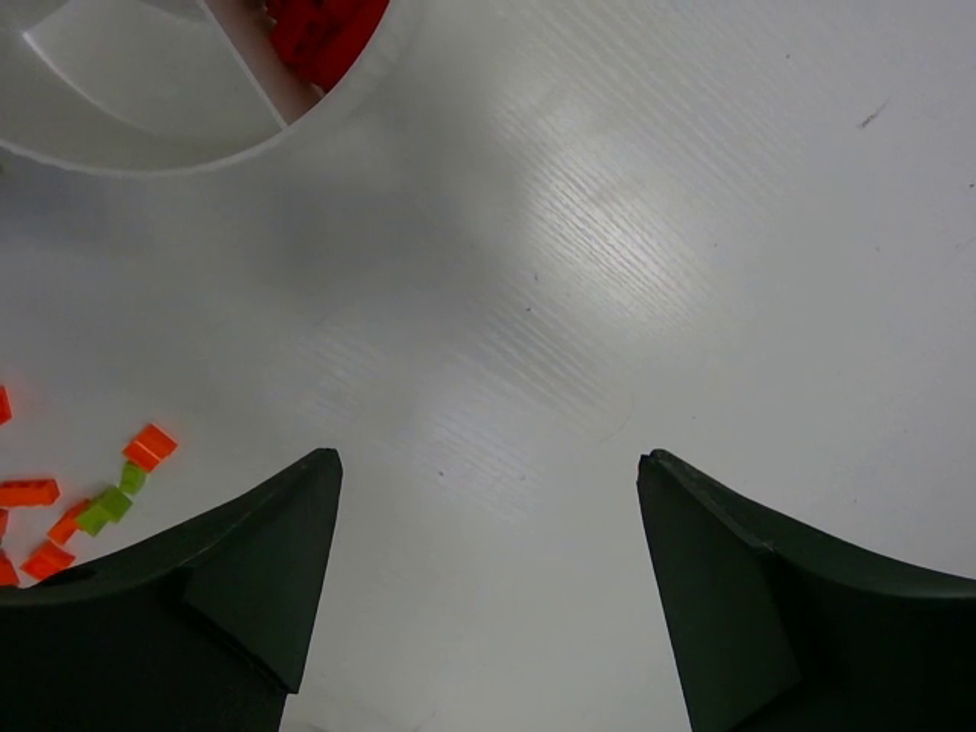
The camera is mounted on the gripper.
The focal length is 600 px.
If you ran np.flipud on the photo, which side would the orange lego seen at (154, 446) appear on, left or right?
left
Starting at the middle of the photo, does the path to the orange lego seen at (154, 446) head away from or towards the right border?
away from
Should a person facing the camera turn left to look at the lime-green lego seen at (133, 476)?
no
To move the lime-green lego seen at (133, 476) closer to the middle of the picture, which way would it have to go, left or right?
right
